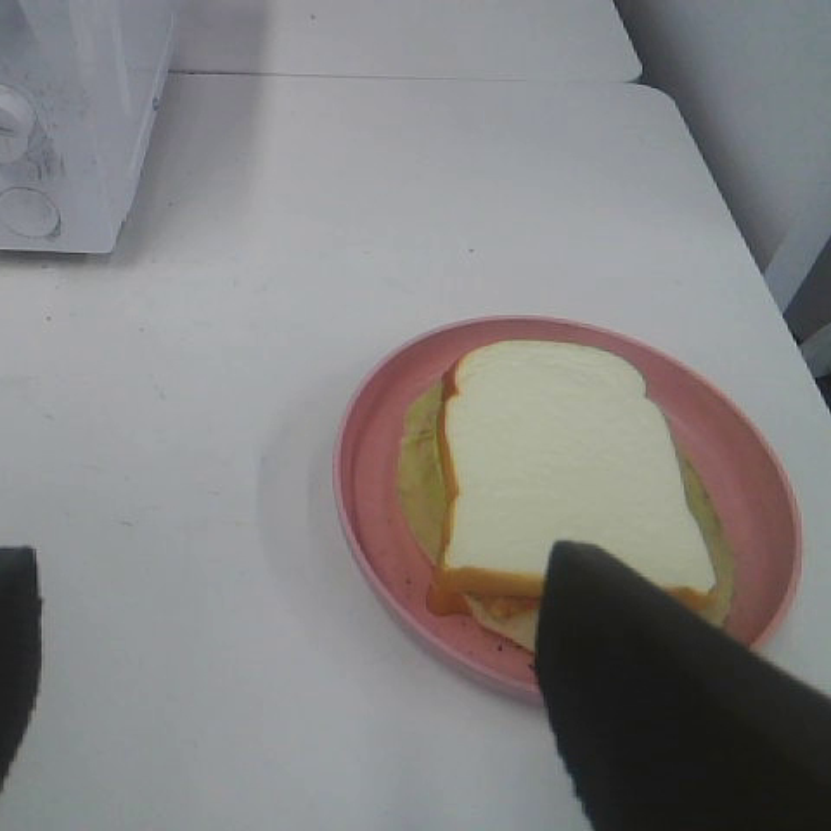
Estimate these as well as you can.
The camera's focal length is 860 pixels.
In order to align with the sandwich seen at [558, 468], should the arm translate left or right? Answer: Right
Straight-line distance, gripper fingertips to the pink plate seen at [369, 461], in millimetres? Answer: 308mm
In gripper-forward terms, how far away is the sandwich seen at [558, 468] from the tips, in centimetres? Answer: 23.4cm
